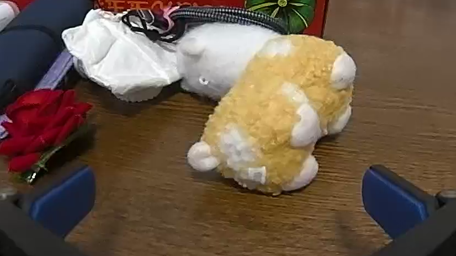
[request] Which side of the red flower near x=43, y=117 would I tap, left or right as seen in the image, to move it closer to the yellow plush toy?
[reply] left
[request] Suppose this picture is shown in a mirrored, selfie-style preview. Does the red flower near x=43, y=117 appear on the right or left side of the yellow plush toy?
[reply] right
